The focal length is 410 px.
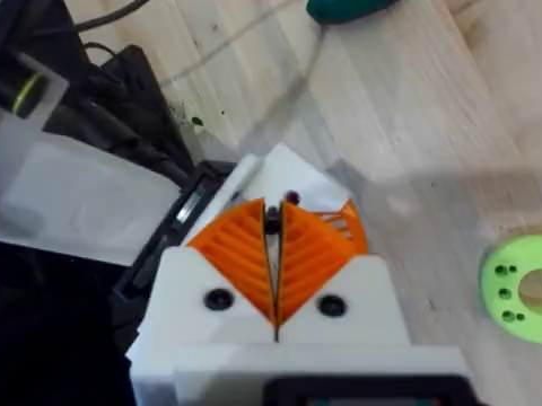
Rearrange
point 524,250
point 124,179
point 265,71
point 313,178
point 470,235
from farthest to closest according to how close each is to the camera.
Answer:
point 265,71 → point 470,235 → point 524,250 → point 313,178 → point 124,179

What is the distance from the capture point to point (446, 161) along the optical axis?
14.71 inches

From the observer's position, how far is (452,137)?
0.37 meters

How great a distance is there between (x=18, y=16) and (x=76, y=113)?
0.13 meters

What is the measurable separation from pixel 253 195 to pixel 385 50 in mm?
231

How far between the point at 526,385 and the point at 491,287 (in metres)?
0.10

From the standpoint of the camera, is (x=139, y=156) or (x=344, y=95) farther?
(x=344, y=95)

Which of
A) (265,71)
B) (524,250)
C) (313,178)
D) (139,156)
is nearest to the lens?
(313,178)

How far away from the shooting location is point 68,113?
10.22 inches

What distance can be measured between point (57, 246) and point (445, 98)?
0.33 meters

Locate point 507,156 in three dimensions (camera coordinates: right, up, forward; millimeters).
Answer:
(204, 41, 359)

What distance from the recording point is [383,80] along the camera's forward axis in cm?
38.6

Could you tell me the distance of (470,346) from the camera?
1.243ft

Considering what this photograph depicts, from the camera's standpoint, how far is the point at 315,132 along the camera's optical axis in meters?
0.41

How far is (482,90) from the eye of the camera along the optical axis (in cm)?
36.1

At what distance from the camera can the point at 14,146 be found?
6.70 inches

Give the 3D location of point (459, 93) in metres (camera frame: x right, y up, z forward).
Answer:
(0.166, 0.098, 0.367)

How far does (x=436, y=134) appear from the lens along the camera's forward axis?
375mm

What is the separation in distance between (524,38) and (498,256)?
0.18m

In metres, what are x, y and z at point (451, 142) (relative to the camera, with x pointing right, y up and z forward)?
(0.161, 0.054, 0.372)

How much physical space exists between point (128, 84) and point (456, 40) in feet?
1.11

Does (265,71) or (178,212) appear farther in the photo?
(265,71)

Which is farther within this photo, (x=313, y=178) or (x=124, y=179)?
(x=313, y=178)
